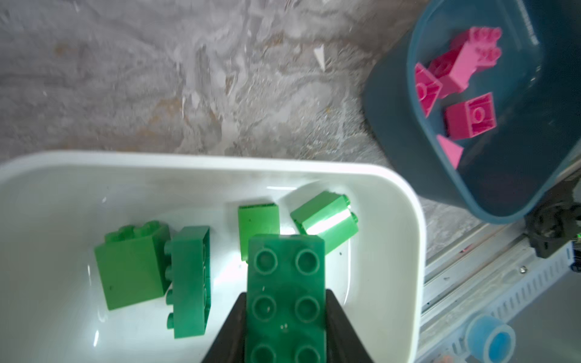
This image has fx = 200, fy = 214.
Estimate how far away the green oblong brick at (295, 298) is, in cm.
7.8
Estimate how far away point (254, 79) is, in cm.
16.6
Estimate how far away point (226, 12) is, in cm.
15.7
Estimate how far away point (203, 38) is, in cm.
15.5
